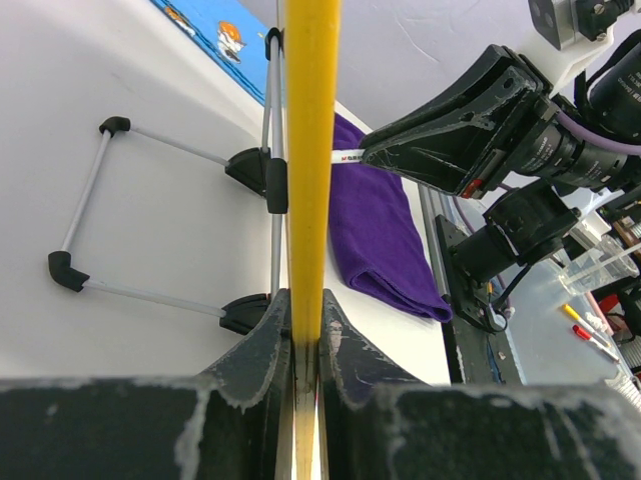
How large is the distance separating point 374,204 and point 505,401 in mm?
474

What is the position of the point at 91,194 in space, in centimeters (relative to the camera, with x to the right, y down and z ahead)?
(-14.7, -2.9, 27.4)

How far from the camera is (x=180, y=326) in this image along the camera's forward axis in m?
0.26

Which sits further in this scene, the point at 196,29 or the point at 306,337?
the point at 196,29

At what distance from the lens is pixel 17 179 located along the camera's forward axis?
24.6cm

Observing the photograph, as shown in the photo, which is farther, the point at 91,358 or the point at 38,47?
the point at 38,47

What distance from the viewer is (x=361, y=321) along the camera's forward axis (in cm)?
38.3

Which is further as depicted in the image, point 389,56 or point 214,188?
point 389,56

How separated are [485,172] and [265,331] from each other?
278 millimetres

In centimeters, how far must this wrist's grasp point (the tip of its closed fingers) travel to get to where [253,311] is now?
14.8

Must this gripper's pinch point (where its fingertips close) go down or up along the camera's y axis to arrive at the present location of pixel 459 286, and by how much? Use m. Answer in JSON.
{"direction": "down", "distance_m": 0.039}

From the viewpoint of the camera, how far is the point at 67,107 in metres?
0.30

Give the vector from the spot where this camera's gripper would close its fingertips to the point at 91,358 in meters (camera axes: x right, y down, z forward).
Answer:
(-0.110, 0.041, 0.065)

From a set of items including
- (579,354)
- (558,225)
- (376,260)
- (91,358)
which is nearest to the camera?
(91,358)

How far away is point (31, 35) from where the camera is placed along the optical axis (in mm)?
324

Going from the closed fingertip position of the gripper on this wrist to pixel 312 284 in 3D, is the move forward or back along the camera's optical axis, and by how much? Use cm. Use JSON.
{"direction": "back", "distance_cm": 6.0}

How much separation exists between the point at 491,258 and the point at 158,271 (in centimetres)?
42.2

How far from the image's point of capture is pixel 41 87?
0.984 ft

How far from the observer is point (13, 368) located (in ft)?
0.62

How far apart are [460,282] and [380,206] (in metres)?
0.15

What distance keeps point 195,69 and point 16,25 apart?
0.17m

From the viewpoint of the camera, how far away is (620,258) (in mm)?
867

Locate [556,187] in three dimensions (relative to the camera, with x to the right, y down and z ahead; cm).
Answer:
(27.6, -6.1, 50.8)

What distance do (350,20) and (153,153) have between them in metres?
0.48

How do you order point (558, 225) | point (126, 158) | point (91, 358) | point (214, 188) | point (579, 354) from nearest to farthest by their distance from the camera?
1. point (91, 358)
2. point (126, 158)
3. point (214, 188)
4. point (558, 225)
5. point (579, 354)

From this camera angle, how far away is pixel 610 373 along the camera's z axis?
2.503 feet

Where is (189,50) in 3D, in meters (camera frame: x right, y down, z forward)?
(-0.144, -0.209, 0.472)
